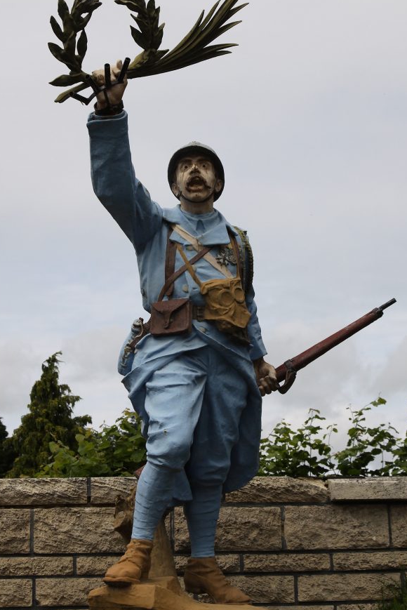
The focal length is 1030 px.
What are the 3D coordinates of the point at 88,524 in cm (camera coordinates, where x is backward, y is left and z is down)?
(-675, 75, 143)

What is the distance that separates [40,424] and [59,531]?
7580mm

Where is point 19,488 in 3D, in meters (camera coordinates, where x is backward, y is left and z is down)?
(-6.78, 1.21, 1.21)

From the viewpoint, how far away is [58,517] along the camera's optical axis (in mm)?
6765

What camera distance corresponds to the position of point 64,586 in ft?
22.0

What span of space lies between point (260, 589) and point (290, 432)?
1.33 m

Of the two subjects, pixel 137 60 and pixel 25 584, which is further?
pixel 25 584

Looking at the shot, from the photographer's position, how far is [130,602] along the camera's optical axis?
4769 millimetres

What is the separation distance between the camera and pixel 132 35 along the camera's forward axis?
5.03 metres

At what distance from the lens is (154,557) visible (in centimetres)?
528

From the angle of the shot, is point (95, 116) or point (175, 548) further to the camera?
point (175, 548)

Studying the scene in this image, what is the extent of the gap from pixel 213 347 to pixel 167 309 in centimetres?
30

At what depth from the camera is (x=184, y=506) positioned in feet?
17.8

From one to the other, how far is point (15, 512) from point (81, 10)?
136 inches

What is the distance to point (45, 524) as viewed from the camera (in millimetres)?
6761

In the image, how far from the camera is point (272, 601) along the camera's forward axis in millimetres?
6754

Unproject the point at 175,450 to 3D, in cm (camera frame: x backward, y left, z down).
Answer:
(-488, 13, 69)

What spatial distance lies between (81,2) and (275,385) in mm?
2261

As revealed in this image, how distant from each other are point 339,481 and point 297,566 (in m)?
0.62

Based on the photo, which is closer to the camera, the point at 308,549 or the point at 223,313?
the point at 223,313

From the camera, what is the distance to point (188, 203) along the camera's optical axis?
561cm
